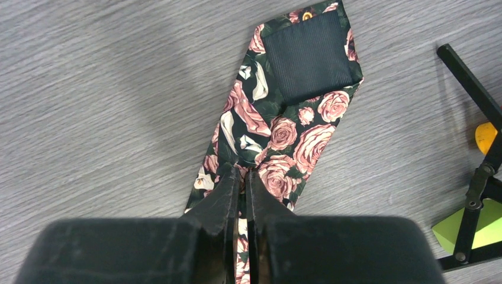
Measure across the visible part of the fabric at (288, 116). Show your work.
Physical span ≈ 7.4 cm
Opposite edges: (230, 93), (332, 134)
Span in the image = √((332 − 230)² + (134 − 93)²) = 110 px
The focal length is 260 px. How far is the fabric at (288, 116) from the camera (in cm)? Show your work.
Depth = focal length × physical span / span in the image = 260 × 7.4 / 110 = 17.5 cm
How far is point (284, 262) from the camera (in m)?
0.030
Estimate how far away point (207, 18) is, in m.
0.161
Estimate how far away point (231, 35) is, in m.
0.164
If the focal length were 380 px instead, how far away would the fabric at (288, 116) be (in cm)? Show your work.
Depth = focal length × physical span / span in the image = 380 × 7.4 / 110 = 25.6 cm
